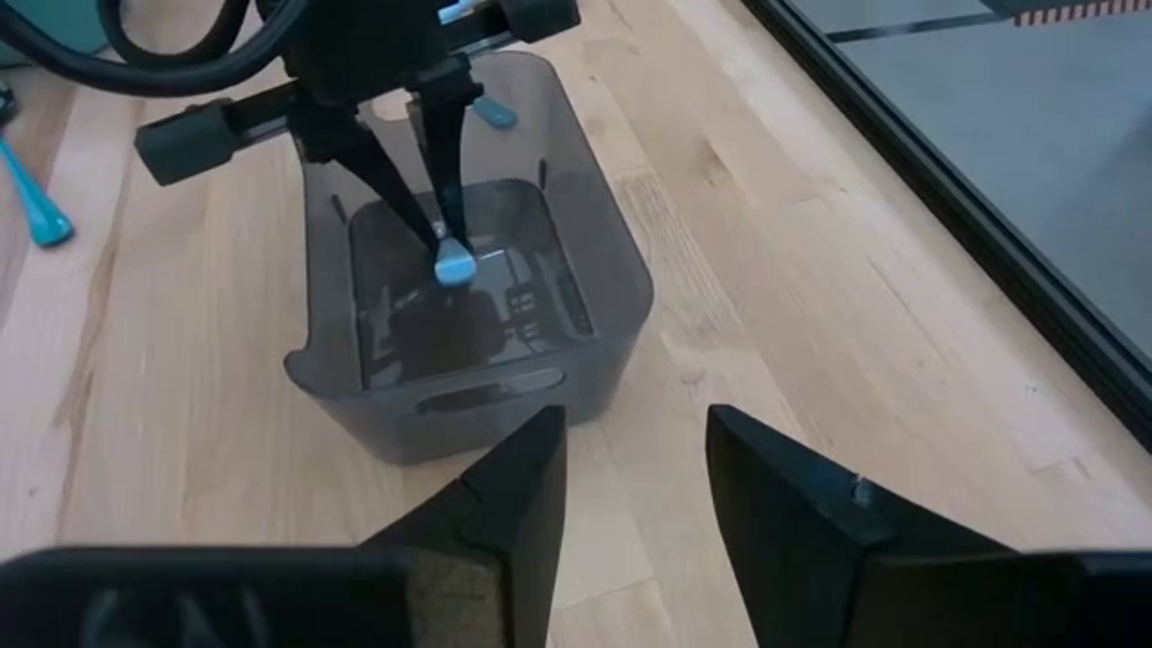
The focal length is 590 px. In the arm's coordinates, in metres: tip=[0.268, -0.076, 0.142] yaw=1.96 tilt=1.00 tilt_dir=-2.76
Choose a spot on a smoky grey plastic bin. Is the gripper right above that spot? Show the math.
Smoky grey plastic bin: pixel (465, 378)
Going straight down, the gripper lands at: (600, 604)
Offset right in the picture ≈ -0.051 m
Offset up in the picture ≈ 0.059 m
Picture right, in the arm's axes = (cos(yaw), sin(yaw)) = (cos(1.96), sin(1.96)) = (-0.379, 0.925)
Picture up, in the arm's axes = (-sin(yaw), cos(yaw)) = (-0.925, -0.379)
Move = offset right * picture right + offset up * picture up = -0.051 * (-0.379, 0.925) + 0.059 * (-0.925, -0.379) = (-0.035, -0.070) m
New position = tip + move = (0.268, -0.076) + (-0.035, -0.070) = (0.233, -0.146) m
Length of the move = sqrt((-0.035)^2 + (-0.070)^2) = 0.078 m
Lined up (within 0.02 m)? 0.078 >= 0.02, so no
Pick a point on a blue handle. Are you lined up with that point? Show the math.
Blue handle: pixel (49, 225)
Going straight down, the gripper lands at: (600, 604)
Offset right in the picture ≈ -0.314 m
Offset up in the picture ≈ 0.191 m
Picture right, in the arm's axes = (cos(yaw), sin(yaw)) = (cos(1.96), sin(1.96)) = (-0.379, 0.925)
Picture up, in the arm's axes = (-sin(yaw), cos(yaw)) = (-0.925, -0.379)
Move = offset right * picture right + offset up * picture up = -0.314 * (-0.379, 0.925) + 0.191 * (-0.925, -0.379) = (-0.058, -0.363) m
New position = tip + move = (0.268, -0.076) + (-0.058, -0.363) = (0.210, -0.439) m
Length of the move = sqrt((-0.058)^2 + (-0.363)^2) = 0.368 m
Lined up (within 0.02 m)? 0.368 >= 0.02, so no
